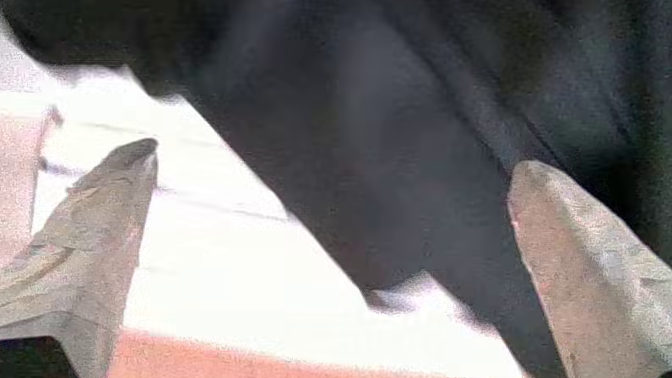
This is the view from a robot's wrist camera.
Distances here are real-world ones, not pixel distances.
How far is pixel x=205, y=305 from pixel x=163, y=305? 2.1 cm
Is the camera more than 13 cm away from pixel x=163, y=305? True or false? true
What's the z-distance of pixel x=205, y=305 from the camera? 27.1 cm
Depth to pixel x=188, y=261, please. 26.2 cm
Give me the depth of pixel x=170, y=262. 26.2 cm
